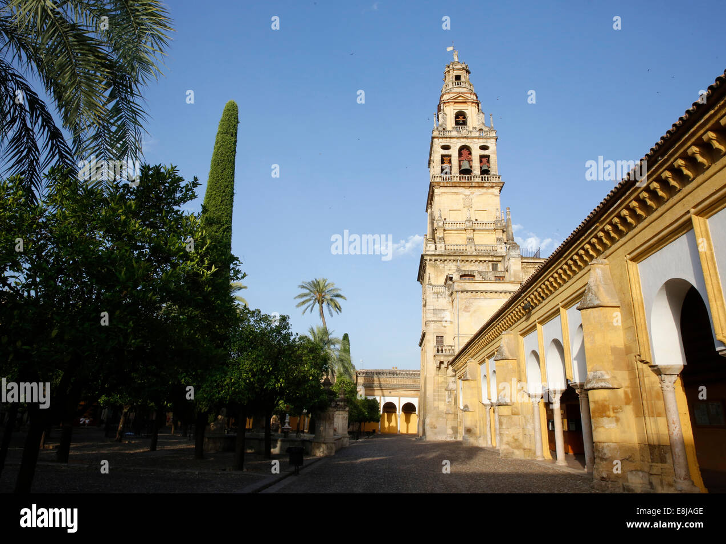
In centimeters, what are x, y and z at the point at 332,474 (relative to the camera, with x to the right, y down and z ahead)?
(-104, 698, 1504)

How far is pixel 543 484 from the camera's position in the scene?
38.9 ft

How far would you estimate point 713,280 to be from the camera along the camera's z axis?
718 centimetres

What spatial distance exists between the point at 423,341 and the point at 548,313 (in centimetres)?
3353

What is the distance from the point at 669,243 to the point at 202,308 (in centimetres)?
1062

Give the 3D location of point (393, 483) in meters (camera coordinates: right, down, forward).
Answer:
(0.90, 6.21, 12.85)

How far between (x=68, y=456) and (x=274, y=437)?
38.8 feet

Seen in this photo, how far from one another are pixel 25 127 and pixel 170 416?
60.9m

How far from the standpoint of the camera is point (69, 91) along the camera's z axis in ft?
24.2

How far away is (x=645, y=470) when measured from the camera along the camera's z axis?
929 centimetres

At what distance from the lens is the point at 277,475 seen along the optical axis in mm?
14273

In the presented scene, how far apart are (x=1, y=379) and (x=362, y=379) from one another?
6037 centimetres

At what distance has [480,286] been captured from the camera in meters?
41.3

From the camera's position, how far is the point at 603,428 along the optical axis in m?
9.89

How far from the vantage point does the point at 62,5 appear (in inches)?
292

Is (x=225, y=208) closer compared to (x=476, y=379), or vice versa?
(x=225, y=208)

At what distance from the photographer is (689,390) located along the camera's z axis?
1394 cm

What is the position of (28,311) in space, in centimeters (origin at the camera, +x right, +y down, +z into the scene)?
(-635, 75, 828)

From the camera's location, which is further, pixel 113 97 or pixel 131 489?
pixel 131 489

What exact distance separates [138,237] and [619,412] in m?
11.5
